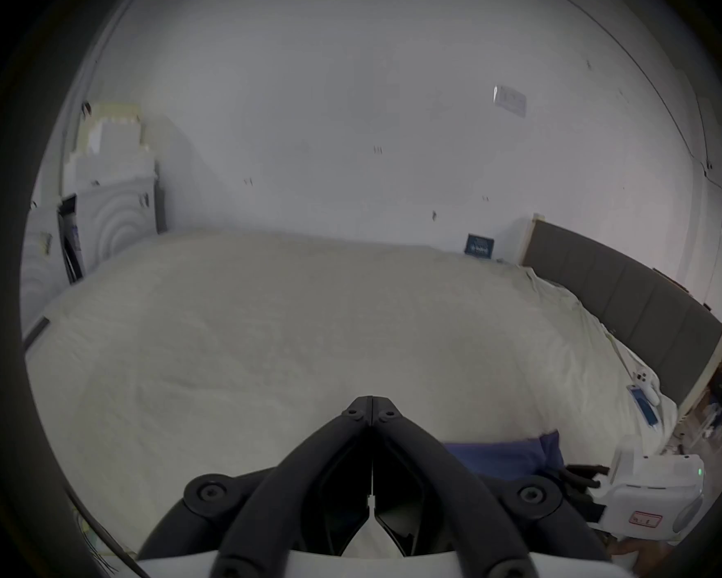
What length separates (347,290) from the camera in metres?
0.599

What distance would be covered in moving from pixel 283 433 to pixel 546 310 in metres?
0.831

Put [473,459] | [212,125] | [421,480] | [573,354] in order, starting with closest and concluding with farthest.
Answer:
1. [421,480]
2. [473,459]
3. [573,354]
4. [212,125]

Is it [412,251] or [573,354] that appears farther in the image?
[412,251]

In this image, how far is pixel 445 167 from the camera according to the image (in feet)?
3.366

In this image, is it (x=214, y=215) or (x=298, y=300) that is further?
(x=214, y=215)

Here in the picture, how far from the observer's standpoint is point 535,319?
57.1 cm

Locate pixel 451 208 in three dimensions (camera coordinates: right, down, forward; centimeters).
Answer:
(47.4, -42.8, 111.9)

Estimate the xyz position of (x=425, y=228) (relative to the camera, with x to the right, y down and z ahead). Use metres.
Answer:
(0.335, -0.319, 1.168)

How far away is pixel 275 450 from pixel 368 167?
1142 mm

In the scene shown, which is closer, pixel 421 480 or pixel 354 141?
pixel 421 480

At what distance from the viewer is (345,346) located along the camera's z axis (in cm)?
40.7

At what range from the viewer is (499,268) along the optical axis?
39.77 inches

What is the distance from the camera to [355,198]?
1.104m

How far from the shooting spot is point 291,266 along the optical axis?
696mm

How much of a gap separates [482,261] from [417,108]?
847mm

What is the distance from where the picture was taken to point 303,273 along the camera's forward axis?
656mm

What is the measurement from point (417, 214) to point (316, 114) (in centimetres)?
72.7

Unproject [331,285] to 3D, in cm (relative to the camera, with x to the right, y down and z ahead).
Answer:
(-7.8, -0.8, 60.8)

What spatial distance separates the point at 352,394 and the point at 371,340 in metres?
0.131

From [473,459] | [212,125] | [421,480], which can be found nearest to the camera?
[421,480]

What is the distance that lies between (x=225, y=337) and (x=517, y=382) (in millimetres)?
554

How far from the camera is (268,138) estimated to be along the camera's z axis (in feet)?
3.148
